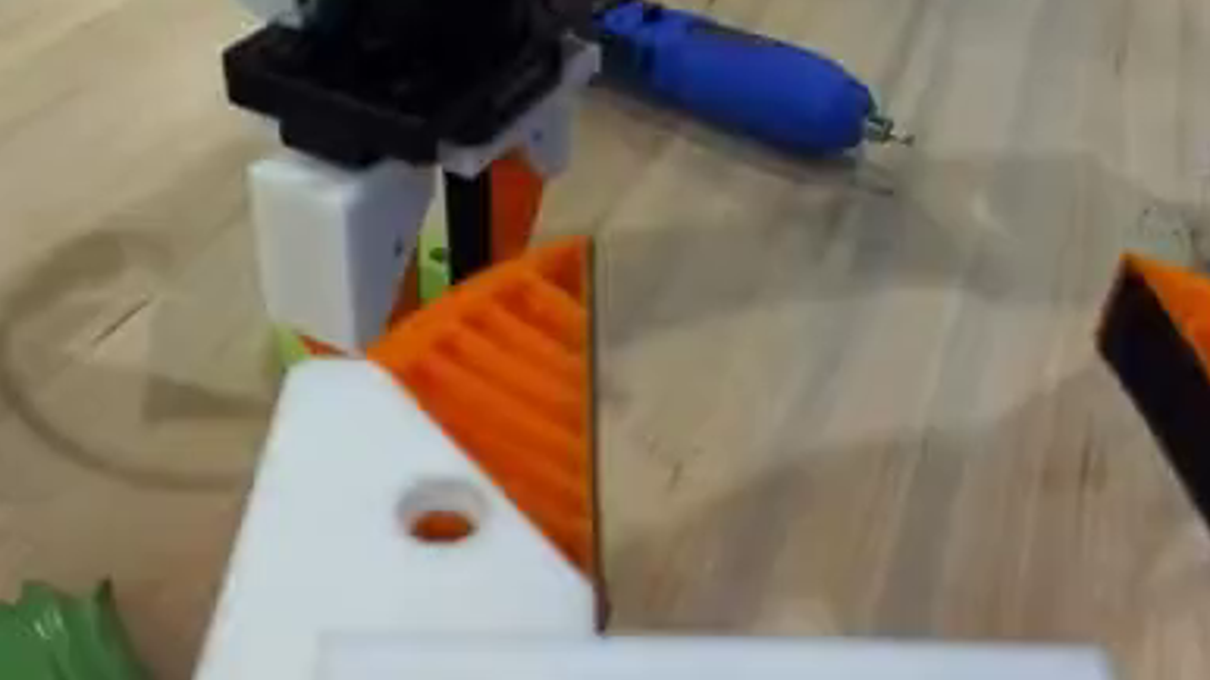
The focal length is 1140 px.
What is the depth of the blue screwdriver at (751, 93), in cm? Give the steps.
Physical size: about 4.6 cm
Edge pixels: (738, 134), (770, 39)
Apparent size = sqrt((770 - 738)^2 + (134 - 39)^2) = 100 px
Distance from the camera = focal length * physical size / apparent size = 1140 * 4.6 / 100 = 52.4 cm
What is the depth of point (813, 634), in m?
0.33
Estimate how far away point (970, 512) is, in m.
0.37
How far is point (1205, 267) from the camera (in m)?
0.48
